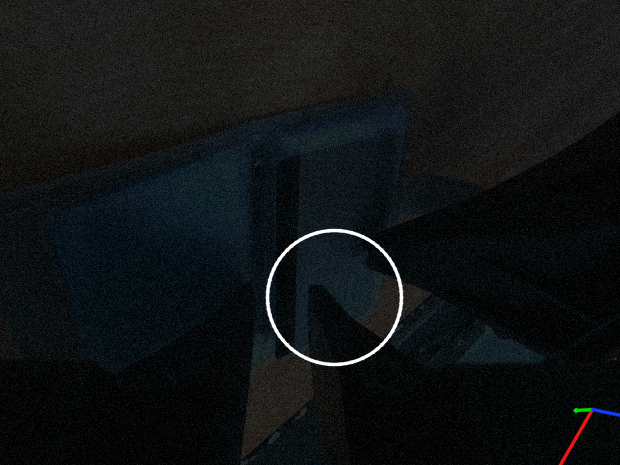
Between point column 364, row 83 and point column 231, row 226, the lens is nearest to point column 231, row 226.
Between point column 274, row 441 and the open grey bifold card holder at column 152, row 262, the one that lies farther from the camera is point column 274, row 441.
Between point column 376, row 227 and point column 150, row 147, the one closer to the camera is point column 150, row 147.
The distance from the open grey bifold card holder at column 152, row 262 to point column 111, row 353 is 3cm.
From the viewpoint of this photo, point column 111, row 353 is 11cm away.
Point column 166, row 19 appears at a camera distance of 10cm.
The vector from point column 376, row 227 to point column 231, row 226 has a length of 7cm.
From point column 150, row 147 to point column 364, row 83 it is 9cm.
